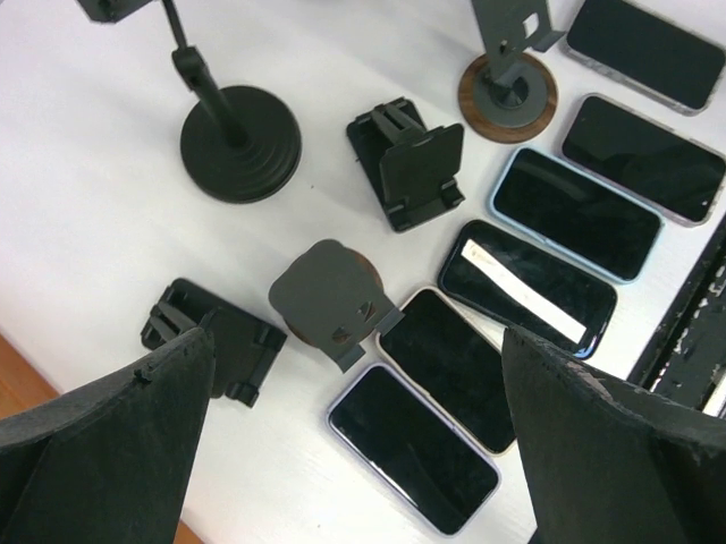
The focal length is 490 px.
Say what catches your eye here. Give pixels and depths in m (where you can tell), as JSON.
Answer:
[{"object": "grey plate stand", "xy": [334, 299], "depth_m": 0.372}, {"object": "black folding stand", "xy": [216, 333]}]

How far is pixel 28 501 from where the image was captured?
0.065 m

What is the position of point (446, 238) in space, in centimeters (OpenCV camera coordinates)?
(7.6, -3.1, 45.0)

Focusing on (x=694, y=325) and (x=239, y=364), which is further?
(x=694, y=325)

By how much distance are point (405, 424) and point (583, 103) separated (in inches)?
13.23

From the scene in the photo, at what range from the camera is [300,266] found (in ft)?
1.138

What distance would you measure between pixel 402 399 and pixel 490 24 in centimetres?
30.7

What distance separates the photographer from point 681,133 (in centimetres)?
45.6

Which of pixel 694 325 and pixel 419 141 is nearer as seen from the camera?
pixel 419 141

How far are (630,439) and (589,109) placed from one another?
452mm

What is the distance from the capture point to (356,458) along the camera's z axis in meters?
0.423

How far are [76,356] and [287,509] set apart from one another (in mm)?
232

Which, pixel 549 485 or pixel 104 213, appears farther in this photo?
pixel 104 213

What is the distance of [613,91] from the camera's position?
46.7 cm

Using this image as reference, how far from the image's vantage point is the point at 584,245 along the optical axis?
0.440m

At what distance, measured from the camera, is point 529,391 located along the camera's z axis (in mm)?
122

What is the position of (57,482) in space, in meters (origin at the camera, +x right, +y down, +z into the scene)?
(-0.045, 0.031, 0.071)

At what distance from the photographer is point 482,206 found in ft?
1.489
